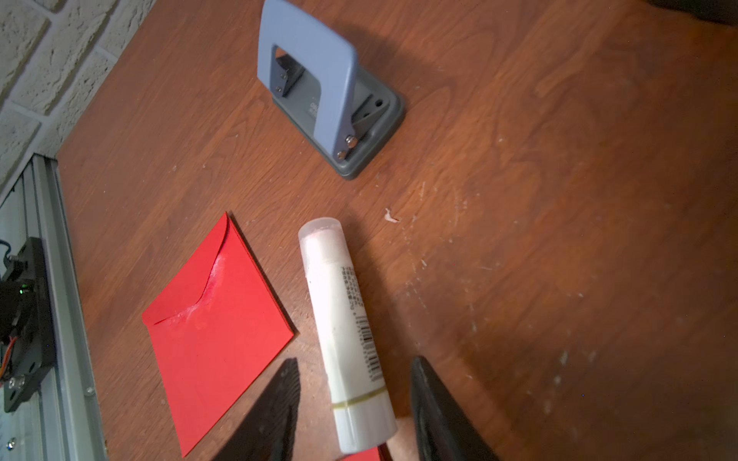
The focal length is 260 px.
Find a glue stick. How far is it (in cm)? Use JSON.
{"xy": [359, 397], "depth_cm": 10.9}
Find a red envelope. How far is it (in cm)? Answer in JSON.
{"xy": [216, 322], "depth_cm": 17.8}
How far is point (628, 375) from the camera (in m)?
0.092
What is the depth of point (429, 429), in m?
0.079
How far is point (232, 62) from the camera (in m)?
0.259
